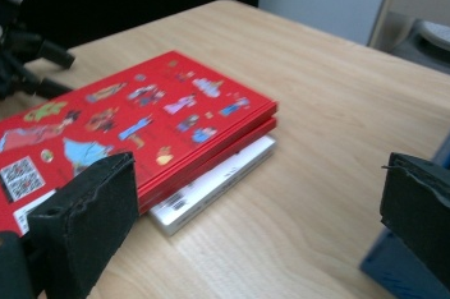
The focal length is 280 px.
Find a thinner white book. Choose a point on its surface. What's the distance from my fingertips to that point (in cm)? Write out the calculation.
Where the fingertips would meet: pixel (256, 161), depth ~ 11.2 cm
Thinner white book: pixel (220, 178), depth ~ 23.6 cm
Ahead = object depth - fingertip depth = 23.6 - 11.2 = 12.4 cm
Right of the fingertips ~ -2.1 cm
Down from the fingertips ~ 2.1 cm
Distance = sqrt(ahead**2 + right**2 + down**2) = sqrt(12.4**2 + (-2.1)**2 + 2.1**2) = 12.8 cm
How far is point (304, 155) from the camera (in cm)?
27.7
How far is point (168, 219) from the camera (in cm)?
20.9
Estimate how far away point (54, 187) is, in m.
0.206
